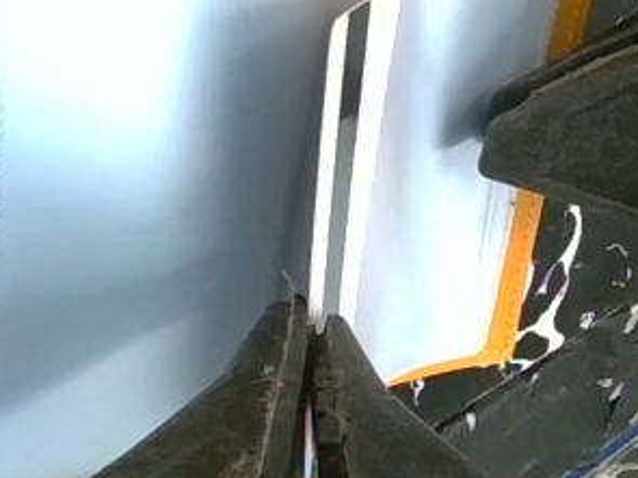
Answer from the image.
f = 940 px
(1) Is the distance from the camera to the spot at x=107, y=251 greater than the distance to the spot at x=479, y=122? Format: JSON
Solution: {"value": false}
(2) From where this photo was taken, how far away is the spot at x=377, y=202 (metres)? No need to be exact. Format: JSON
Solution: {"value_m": 0.19}
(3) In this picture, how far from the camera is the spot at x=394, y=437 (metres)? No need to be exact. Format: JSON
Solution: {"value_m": 0.09}
